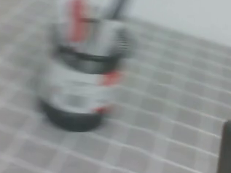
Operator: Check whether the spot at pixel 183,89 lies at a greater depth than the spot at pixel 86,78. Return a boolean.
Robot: True
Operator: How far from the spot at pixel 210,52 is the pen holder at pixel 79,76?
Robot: 35.8 cm
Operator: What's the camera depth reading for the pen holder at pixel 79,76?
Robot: 45.2 cm
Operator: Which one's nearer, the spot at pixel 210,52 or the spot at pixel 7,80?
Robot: The spot at pixel 7,80
